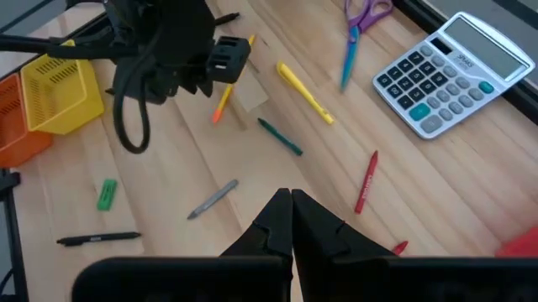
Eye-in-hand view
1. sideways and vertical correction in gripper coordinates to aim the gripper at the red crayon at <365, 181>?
Right by 11.7 centimeters, down by 10.3 centimeters.
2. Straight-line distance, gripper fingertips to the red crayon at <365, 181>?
Roughly 27.2 centimeters.
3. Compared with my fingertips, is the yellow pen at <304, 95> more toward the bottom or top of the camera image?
Top.
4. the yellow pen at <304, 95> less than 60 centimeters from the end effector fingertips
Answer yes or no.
Yes.
